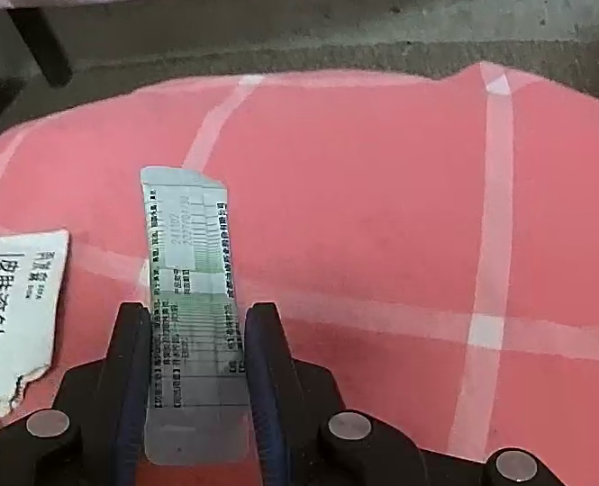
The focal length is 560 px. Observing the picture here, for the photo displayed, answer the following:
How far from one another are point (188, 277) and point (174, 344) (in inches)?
0.71

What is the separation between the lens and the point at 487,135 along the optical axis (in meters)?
0.178

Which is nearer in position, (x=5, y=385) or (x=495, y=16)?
(x=5, y=385)

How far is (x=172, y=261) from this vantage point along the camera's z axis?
0.438 feet

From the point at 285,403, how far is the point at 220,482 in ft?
0.160

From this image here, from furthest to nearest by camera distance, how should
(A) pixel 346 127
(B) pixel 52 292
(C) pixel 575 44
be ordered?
(C) pixel 575 44 → (A) pixel 346 127 → (B) pixel 52 292

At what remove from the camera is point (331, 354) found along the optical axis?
0.144 m

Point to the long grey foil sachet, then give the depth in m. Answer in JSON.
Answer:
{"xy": [195, 295], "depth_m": 0.131}

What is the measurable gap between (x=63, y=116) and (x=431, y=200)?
0.178 meters

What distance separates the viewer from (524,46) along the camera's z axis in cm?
93.1

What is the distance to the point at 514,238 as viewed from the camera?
15.3cm

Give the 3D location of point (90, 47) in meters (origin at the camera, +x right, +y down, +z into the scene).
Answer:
(-0.477, -0.453, 1.158)

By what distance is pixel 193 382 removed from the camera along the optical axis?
0.120 meters

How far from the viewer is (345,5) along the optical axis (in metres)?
0.968

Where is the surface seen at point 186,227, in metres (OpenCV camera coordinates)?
(-0.029, -0.004, 0.139)

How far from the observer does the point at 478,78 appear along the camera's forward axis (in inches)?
7.86

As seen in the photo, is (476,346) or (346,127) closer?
(476,346)

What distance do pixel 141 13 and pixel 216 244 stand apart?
107.9cm
